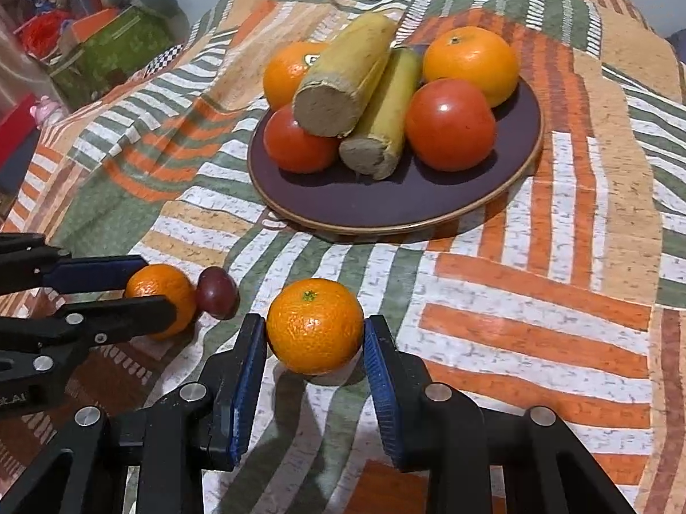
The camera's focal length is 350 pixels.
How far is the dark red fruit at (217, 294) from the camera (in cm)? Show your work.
True span ≈ 2.6 cm
Edges: (217, 266), (217, 318)
Span in pixels = 318 − 266 = 52 px
Depth = focal length × true span ÷ span in pixels = 350 × 2.6 ÷ 52 = 17.5 cm
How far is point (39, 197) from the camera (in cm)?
30.4
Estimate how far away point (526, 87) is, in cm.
18.0
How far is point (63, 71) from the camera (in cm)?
114.0
